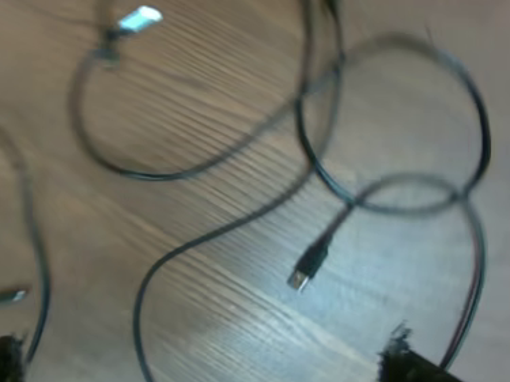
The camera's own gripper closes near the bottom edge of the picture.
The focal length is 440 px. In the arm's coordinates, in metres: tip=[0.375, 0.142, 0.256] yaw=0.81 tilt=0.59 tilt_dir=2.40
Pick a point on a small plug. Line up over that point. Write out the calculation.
Small plug: pixel (310, 261)
Going straight down, the gripper lands at: (208, 294)
Gap right in the picture ~ 0.081 m
Gap up in the picture ~ 0.028 m
Picture right, in the arm's axes = (cos(yaw), sin(yaw)) = (cos(0.81), sin(0.81)) = (0.689, 0.724)
Picture up, in the arm's axes = (-sin(yaw), cos(yaw)) = (-0.724, 0.689)
Move = gap right * picture right + gap up * picture up = 0.081 * (0.689, 0.724) + 0.028 * (-0.724, 0.689) = (0.036, 0.078) m
Target = tip + move = (0.375, 0.142) + (0.036, 0.078) = (0.411, 0.220) m
Distance to move = sqrt(0.036**2 + 0.078**2) = 0.086 m
Lined up before moving (within 0.02 m)? 0.086 >= 0.02, so no
